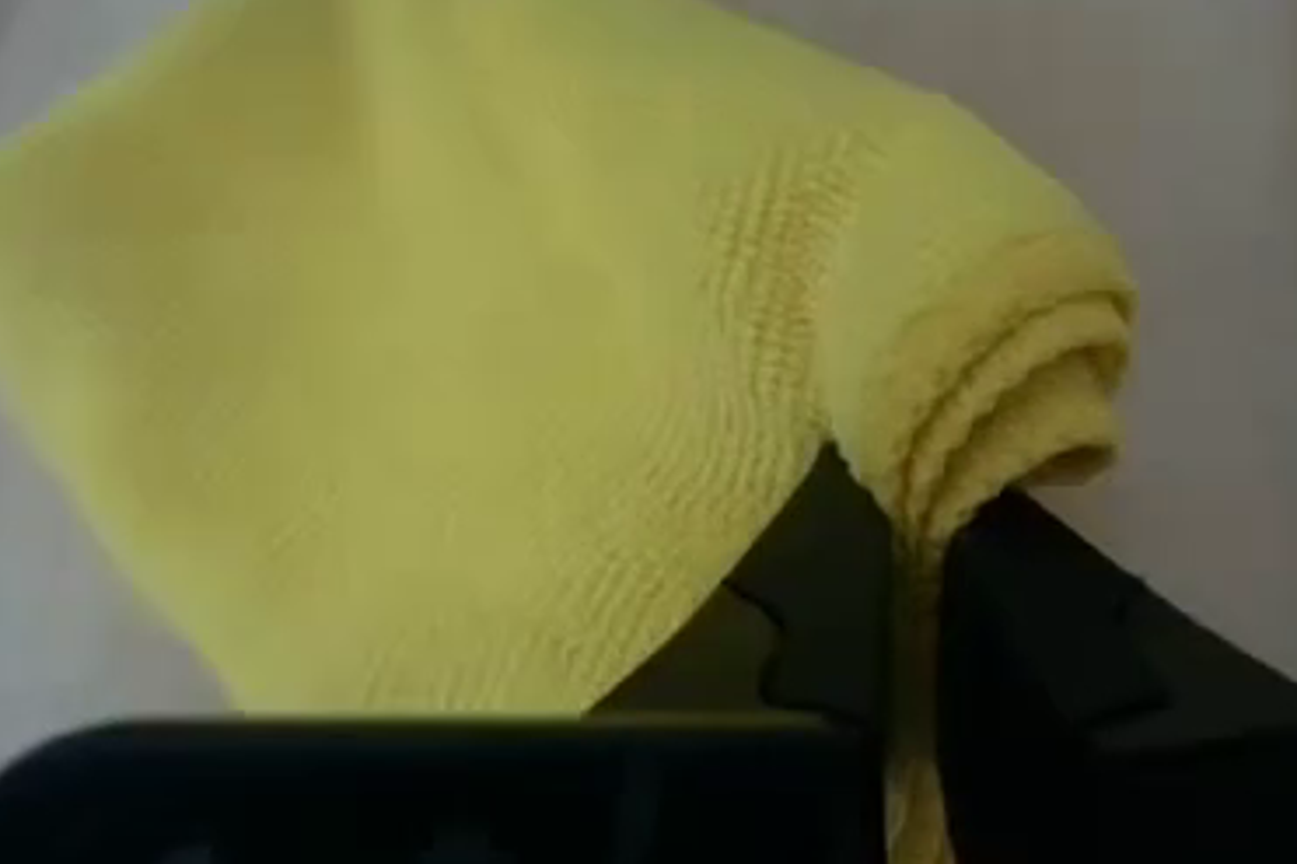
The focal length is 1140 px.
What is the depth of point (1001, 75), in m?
0.166
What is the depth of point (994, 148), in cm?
12.1
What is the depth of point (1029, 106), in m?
0.163
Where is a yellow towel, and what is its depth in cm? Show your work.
Location: (494, 341)
Edges: (142, 593), (867, 68)
Span in the image = sqrt((867 - 142)**2 + (593 - 68)**2) = 895 px
Real span ~ 12.1 cm
Distance = focal length * real span / span in the image = 1140 * 12.1 / 895 = 15.4 cm
